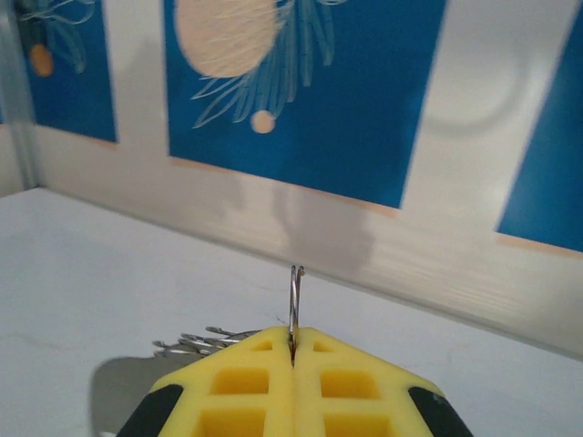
> What's the z-distance of the spot at pixel [422, 330] from the camera? Reply in plain English.
The range from the camera to the spot at pixel [422, 330] is 46.4 cm.
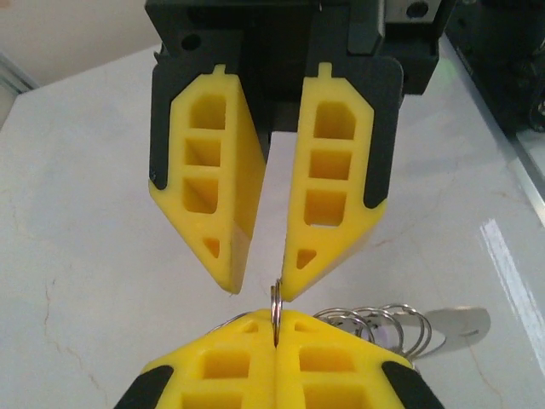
> What's the z-distance of the spot at pixel [479, 54] from the camera? Reply in plain English.
The range from the camera to the spot at pixel [479, 54] is 32.9 cm.
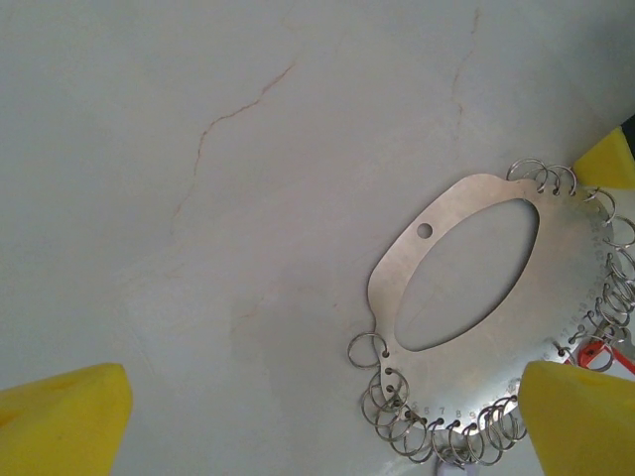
> What's the z-distance of the spot at pixel [285, 348] from the camera? Reply in plain English.
The range from the camera to the spot at pixel [285, 348] is 22.3 cm.
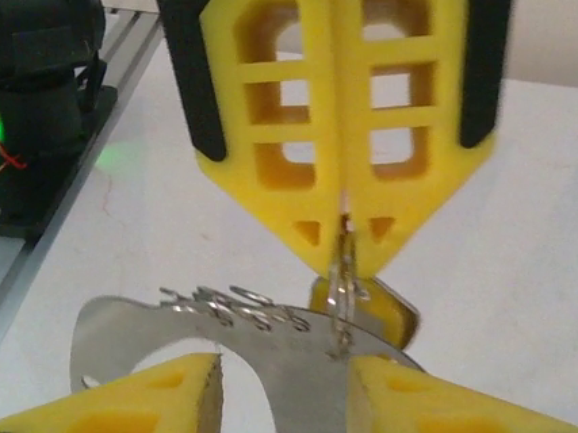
> What's the z-distance of the spot at pixel [121, 127] from the camera? Reply in plain English.
The range from the camera to the spot at pixel [121, 127] is 45.2 cm.
